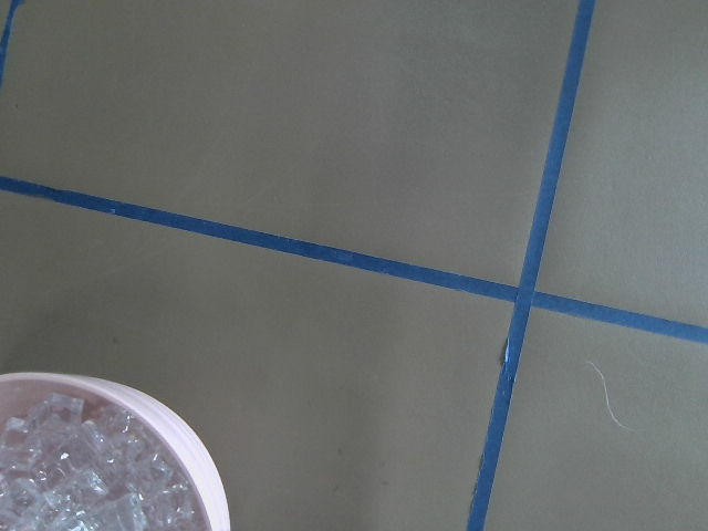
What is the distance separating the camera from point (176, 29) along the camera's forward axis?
14.39 inches

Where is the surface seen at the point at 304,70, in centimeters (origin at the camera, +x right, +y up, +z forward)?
(-3.5, 13.5, 35.7)

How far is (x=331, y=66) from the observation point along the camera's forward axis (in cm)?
35.5

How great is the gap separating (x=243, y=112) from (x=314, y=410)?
212 millimetres

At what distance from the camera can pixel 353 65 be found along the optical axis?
1.162 feet

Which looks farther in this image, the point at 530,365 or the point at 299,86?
the point at 299,86

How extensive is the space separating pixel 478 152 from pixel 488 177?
19 millimetres

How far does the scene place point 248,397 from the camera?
0.348 meters

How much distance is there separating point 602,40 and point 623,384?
0.749 feet

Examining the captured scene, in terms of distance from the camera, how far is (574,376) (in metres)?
0.332

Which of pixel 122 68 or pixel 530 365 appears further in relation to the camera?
pixel 122 68

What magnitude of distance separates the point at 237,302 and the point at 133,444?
0.351 ft

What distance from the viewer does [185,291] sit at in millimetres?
355

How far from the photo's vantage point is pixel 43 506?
302 millimetres

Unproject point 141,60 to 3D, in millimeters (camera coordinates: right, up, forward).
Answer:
(-154, 146, 367)

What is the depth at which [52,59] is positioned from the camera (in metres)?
0.372

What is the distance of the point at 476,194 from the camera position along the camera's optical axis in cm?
34.3

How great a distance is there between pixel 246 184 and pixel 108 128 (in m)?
0.109

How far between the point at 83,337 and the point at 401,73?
0.288m

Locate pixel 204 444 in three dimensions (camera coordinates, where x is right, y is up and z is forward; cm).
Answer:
(-10.3, -12.3, 34.8)
